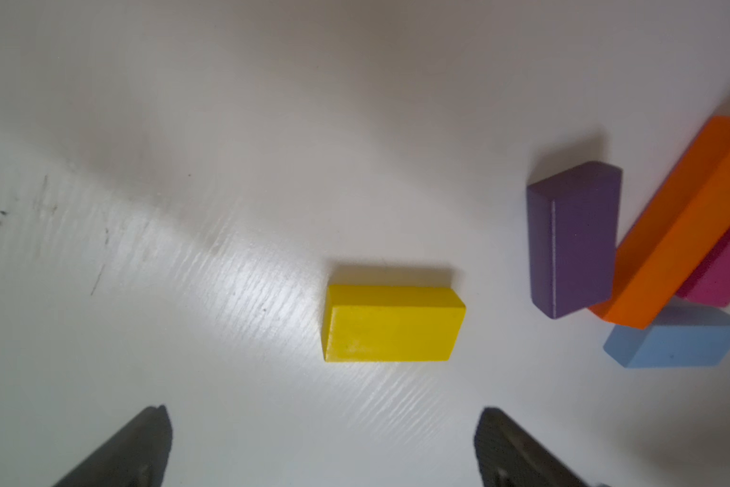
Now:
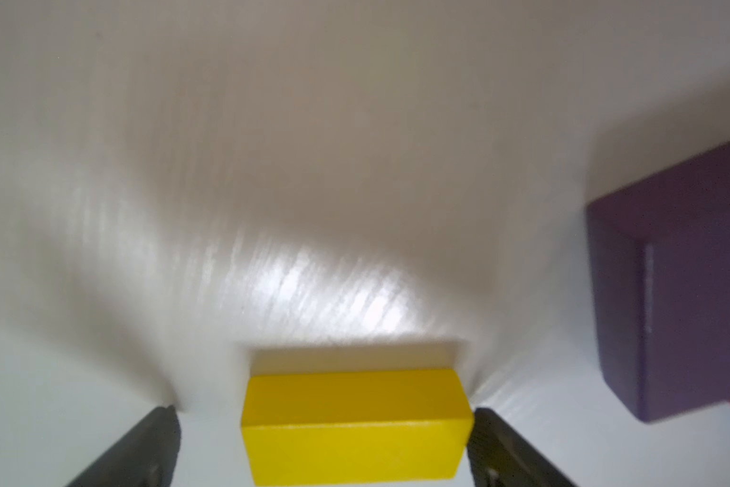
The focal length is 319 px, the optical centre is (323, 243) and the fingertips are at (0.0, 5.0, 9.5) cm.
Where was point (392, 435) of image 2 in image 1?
[419, 318]
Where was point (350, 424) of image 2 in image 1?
[396, 307]
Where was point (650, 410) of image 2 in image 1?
[555, 311]
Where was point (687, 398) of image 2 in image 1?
[573, 304]
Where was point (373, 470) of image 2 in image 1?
[403, 349]
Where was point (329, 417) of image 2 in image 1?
[384, 304]
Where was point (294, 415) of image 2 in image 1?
[364, 301]
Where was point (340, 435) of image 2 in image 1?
[390, 316]
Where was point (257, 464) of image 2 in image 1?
[335, 339]
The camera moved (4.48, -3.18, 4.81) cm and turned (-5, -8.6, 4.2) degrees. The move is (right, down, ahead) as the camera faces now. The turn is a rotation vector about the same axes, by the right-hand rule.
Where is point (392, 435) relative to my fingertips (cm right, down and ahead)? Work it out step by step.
Match in image 1: (419, 318)
Lens distortion: small
Without the rotation = (419, 318) rotated by (5, 8.6, -4.2) degrees = (477, 283)
Disparity in y = 283 - 435 = -152 px
Pixels from centre = 283 - 243 = 40 px
Depth = (focal length * move down - pixels from centre * move ahead) / disparity = (319 * (-3.18) - 40 * 4.81) / (-152) = (-1014.42 - 192.4) / (-152) = -1206.82 / (-152) = 7.9 cm
Right of the camera ≈ 1.7 cm
Down from the camera ≈ 4.5 cm
Offset = (right, down, depth) - fingertips = (1.7, 4.5, 7.9) - (0.0, 5.0, 9.5) = (1.7, -0.5, -1.6) cm
Between the fingers? maybe
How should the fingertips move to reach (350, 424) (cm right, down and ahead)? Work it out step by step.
Match in image 1: (396, 307)
Lens distortion: small
Without the rotation = (396, 307) rotated by (5, 8.6, -4.2) degrees = (451, 273)
Disparity in y = 273 - 424 = -151 px
Pixels from centre = 273 - 243 = 30 px
Depth = (focal length * move down - pixels from centre * move ahead) / disparity = (319 * (-3.18) - 30 * 4.81) / (-151) = (-1014.42 - 144.3) / (-151) = -1158.72 / (-151) = 7.7 cm
Right of the camera ≈ 0.6 cm
Down from the camera ≈ 4.0 cm
Offset = (right, down, depth) - fingertips = (0.6, 4.0, 7.7) - (0.0, 5.0, 9.5) = (0.6, -1.0, -1.8) cm
Between the fingers? maybe
